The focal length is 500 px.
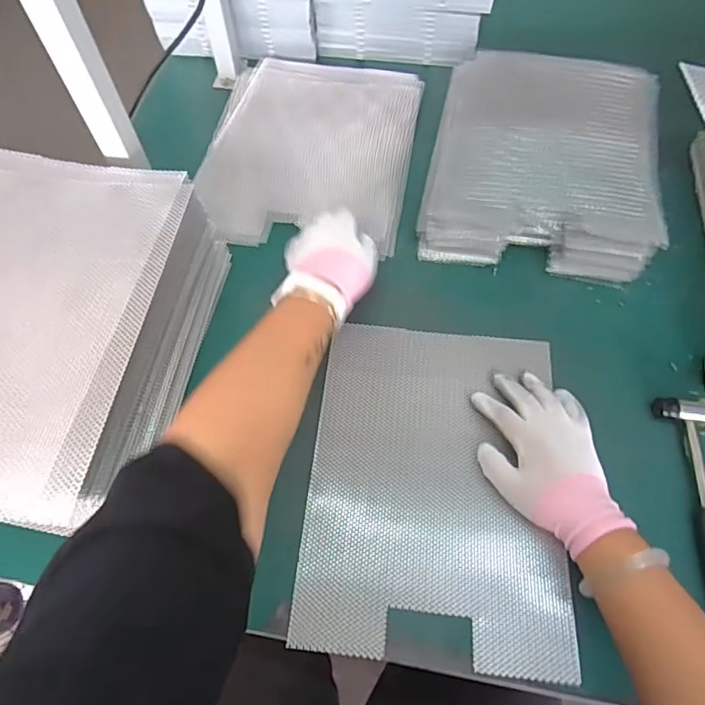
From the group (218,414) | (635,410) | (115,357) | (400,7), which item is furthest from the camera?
(400,7)

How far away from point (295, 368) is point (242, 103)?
516 mm

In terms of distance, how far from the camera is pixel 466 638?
0.43 meters

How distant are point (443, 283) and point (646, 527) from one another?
34.9cm

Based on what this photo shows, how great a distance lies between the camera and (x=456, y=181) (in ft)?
2.04

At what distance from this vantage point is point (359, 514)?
0.49 m

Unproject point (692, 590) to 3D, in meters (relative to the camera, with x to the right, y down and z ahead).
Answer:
(0.316, 0.221, 0.462)

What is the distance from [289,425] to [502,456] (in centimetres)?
22.0

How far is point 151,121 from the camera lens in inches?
29.75

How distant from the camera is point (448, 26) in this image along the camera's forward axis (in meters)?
0.75

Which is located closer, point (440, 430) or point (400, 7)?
point (440, 430)

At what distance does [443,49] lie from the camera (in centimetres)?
78.2

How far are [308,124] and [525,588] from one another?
643 mm

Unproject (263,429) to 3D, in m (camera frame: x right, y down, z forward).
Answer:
(-0.066, 0.057, 0.368)

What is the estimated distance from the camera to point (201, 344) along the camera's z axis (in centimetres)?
56.9

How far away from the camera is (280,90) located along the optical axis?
2.409 feet

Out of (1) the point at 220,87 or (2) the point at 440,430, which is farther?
(1) the point at 220,87

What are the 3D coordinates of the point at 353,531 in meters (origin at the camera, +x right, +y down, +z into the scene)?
(0.001, 0.173, 0.482)

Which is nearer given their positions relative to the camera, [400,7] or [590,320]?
[590,320]

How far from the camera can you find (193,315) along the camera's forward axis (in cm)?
56.0

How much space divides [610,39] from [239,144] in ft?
2.27

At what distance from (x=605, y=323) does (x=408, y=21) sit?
536mm

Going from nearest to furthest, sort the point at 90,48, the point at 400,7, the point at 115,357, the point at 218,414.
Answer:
the point at 218,414 → the point at 115,357 → the point at 90,48 → the point at 400,7
